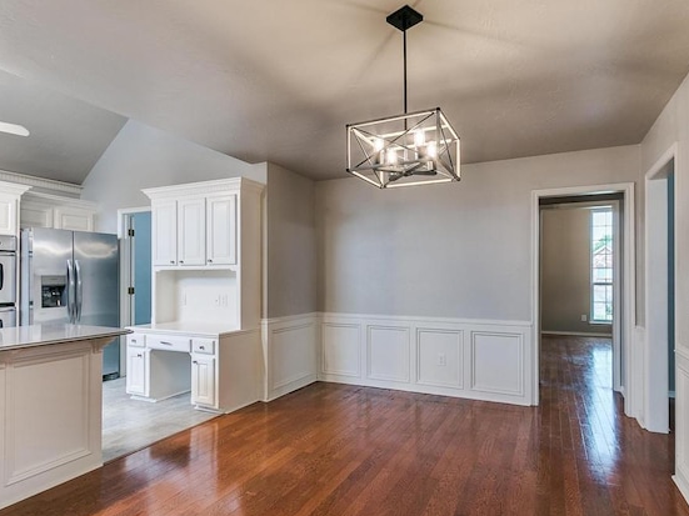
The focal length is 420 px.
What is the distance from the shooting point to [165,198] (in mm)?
4569

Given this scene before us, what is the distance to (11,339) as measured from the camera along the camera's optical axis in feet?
8.33

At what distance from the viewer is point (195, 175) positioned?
5.13 m

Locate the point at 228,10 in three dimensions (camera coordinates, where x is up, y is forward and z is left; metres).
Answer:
(1.15, 1.97, 0.54)

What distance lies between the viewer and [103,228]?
582 cm

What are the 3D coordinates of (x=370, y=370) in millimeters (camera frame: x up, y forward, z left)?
(-1340, 4963, -317)

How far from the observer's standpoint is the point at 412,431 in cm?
351

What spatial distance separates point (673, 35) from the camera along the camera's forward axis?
2.08 metres

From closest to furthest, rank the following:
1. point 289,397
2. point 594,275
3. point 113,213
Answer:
point 289,397 → point 113,213 → point 594,275

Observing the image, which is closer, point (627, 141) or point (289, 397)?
point (627, 141)

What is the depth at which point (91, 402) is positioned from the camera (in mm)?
2851

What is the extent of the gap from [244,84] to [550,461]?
3.32m

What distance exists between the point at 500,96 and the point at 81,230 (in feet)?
18.0

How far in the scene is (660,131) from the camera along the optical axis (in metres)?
3.10

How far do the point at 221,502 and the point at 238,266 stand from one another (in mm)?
2255

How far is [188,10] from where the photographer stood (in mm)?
1975

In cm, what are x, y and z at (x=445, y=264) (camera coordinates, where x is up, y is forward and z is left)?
(-7, 461, -113)

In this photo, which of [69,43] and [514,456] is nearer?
[69,43]

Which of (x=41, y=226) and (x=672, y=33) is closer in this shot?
(x=672, y=33)

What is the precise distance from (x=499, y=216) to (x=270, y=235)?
2.45m

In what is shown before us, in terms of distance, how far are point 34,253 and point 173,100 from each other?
2993mm

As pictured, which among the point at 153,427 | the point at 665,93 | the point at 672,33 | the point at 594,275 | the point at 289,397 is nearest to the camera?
the point at 672,33

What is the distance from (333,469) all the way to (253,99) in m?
2.62
